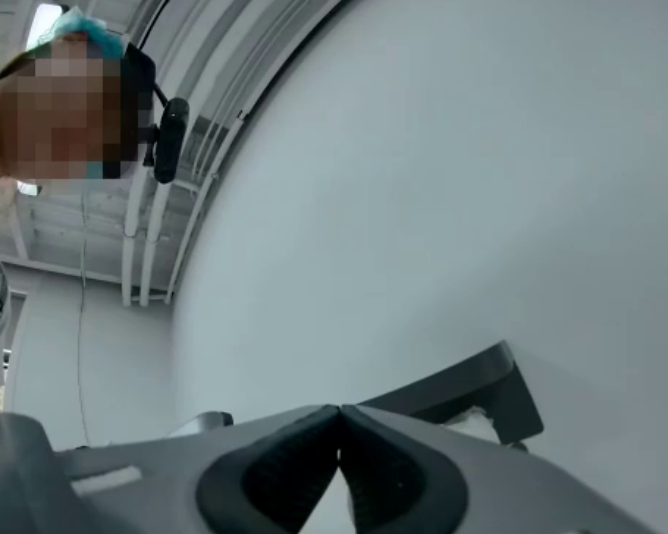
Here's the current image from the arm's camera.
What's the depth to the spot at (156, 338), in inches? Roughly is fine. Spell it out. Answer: Seventy-five inches
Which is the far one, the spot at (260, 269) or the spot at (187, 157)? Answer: The spot at (187, 157)
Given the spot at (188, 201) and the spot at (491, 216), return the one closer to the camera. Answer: The spot at (491, 216)
